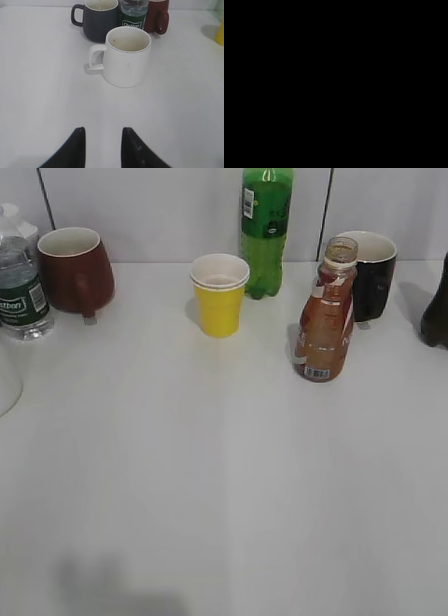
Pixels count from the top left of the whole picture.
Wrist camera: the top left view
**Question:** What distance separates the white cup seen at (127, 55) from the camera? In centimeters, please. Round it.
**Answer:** about 33 cm

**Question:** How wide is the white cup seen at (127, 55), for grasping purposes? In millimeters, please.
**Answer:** about 105 mm

